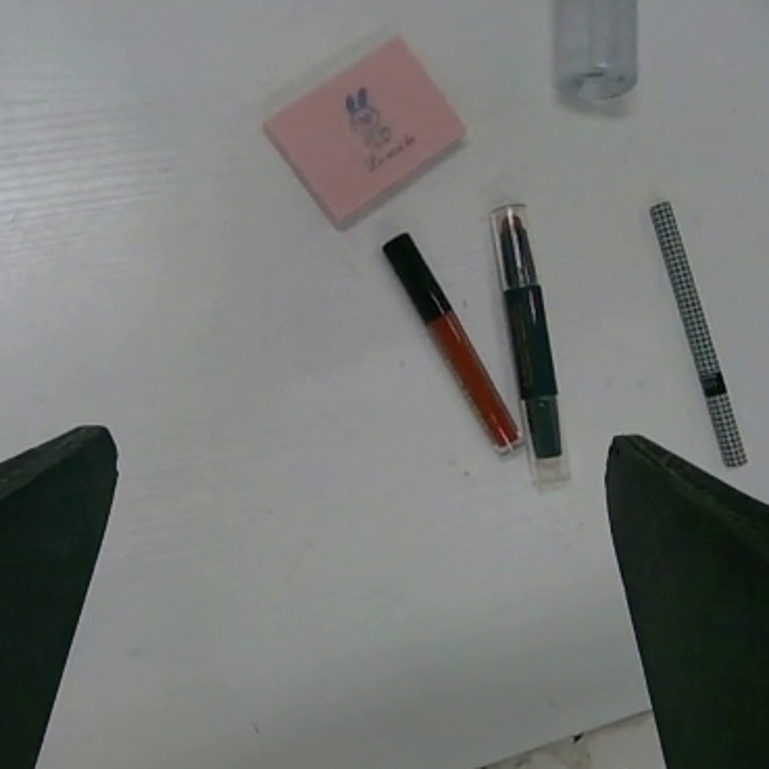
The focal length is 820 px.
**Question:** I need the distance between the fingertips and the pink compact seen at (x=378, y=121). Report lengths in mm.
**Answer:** 227

